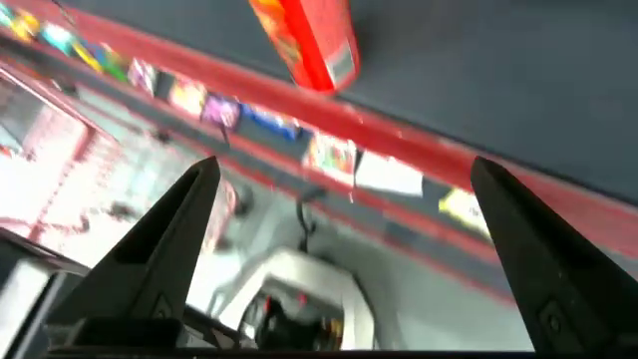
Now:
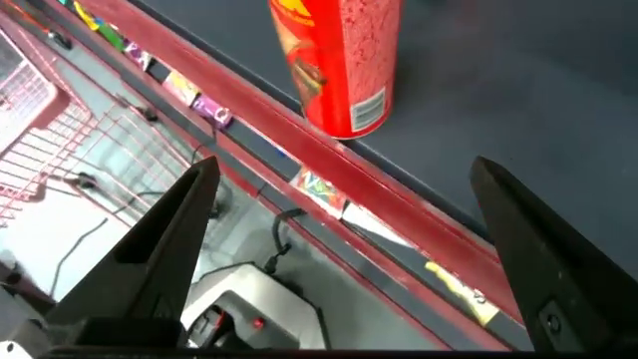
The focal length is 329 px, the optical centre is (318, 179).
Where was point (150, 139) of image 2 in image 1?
[166, 157]
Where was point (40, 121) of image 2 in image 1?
[75, 154]
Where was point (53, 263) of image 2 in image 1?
hidden
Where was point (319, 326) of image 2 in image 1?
[357, 288]
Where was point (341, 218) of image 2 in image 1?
[355, 184]
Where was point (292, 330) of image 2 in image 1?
[333, 298]
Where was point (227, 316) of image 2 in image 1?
[273, 298]
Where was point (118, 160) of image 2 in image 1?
[142, 183]
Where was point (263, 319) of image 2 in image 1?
[305, 294]
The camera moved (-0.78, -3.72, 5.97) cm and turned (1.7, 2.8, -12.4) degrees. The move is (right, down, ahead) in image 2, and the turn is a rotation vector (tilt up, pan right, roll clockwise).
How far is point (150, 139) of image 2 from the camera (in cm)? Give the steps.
Match in image 1: (166, 157)
Lens distortion: small
Corrected for the turn = (166, 157) rotated by (-1.7, -2.8, 12.4) degrees = (154, 132)
Disparity in y = 132 - 139 = -7 px, too small to triangulate
Depth by eye ~ 139.9 cm
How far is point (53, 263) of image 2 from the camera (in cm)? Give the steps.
Match in image 1: hidden, so can't triangulate
Depth by eye ~ 137.4 cm
